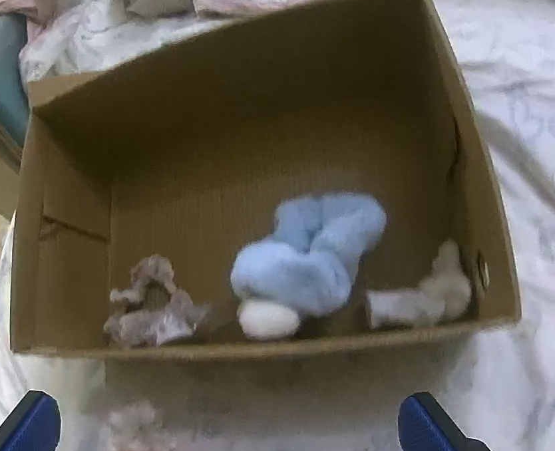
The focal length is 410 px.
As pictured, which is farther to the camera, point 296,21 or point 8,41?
point 8,41

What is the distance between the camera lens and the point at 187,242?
0.309 metres

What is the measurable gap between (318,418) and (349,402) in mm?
21

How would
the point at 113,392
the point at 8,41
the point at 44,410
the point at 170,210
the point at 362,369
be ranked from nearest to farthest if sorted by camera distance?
the point at 44,410, the point at 362,369, the point at 113,392, the point at 170,210, the point at 8,41

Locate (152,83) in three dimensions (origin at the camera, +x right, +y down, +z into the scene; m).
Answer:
(-0.083, -0.101, 0.264)

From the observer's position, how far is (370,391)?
0.744ft

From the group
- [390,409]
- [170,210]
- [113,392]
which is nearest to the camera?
[390,409]

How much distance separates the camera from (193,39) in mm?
230

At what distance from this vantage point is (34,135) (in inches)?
10.31

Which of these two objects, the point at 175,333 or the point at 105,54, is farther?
the point at 105,54

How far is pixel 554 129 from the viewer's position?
28.4cm

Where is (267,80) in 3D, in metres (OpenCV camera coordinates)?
(-0.005, -0.103, 0.277)

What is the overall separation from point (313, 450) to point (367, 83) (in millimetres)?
250

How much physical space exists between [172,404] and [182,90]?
0.221m

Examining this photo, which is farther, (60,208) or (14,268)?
(60,208)

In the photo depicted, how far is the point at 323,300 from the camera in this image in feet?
0.719

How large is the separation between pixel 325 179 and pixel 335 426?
16.6 centimetres

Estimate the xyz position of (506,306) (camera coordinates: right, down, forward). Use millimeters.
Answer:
(101, 32, 157)

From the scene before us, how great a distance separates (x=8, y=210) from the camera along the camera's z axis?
972 mm

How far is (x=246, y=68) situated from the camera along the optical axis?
26.4 cm

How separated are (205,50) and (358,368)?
0.719ft

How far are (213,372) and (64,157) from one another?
0.665 ft

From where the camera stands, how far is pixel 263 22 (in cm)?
22.2
